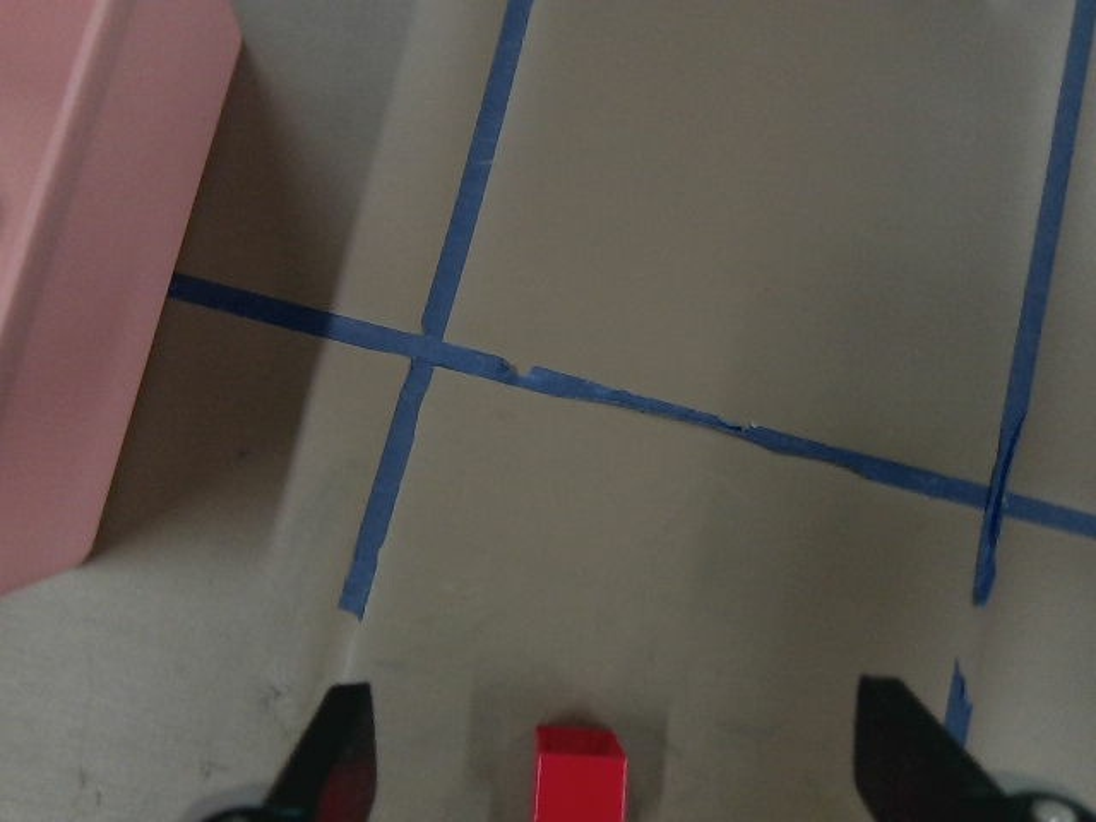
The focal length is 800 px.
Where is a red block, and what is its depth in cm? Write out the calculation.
Location: (579, 761)
Edges: (537, 773), (626, 777)
Size in the image = sqrt((626 - 537)^2 + (777 - 773)^2) = 89 px
Real size ≈ 3.0 cm
Distance = focal length * real size / size in the image = 800 * 3.0 / 89 = 27.0 cm
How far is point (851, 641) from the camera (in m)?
0.311
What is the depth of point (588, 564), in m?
0.307
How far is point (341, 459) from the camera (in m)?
0.305
